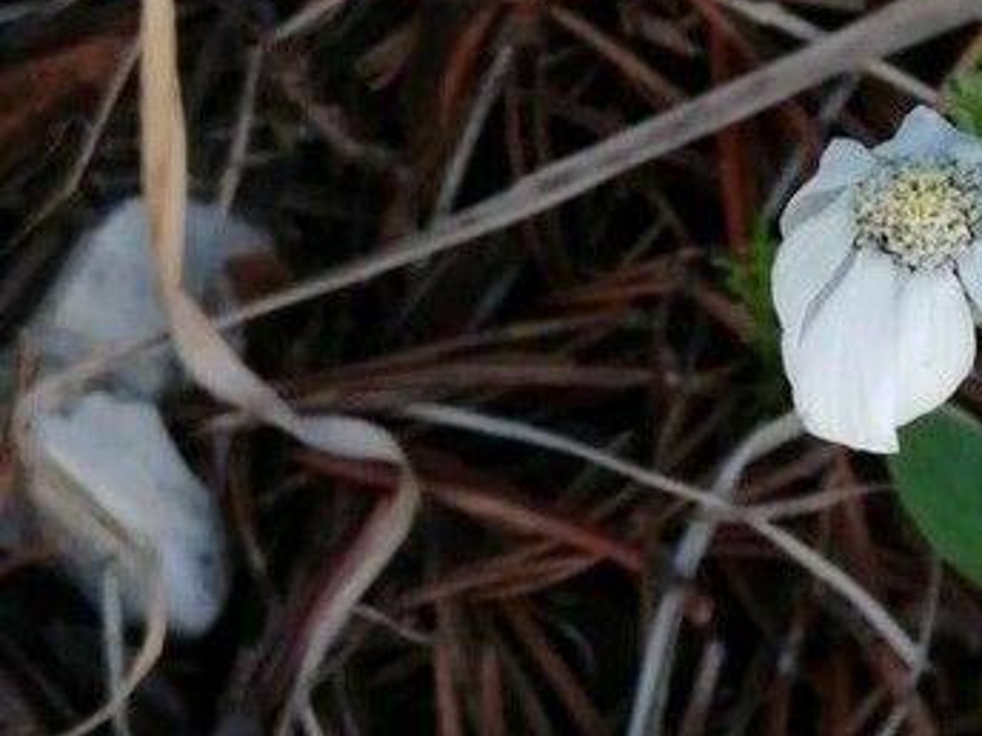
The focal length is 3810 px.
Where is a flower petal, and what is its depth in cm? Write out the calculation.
Location: (852, 358)
Edges: (843, 443), (863, 252)
Apparent size = sqrt((863 - 843)**2 + (443 - 252)**2) = 192 px
Actual size ~ 1.5 cm
Depth = focal length * actual size / apparent size = 3810 * 1.5 / 192 = 29.8 cm
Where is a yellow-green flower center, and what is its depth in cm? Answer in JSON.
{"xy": [920, 212], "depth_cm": 30.9}
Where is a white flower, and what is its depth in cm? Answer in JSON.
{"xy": [932, 272], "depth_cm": 30.8}
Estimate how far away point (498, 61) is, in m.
0.370
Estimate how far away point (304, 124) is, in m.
0.371
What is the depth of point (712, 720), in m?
0.363
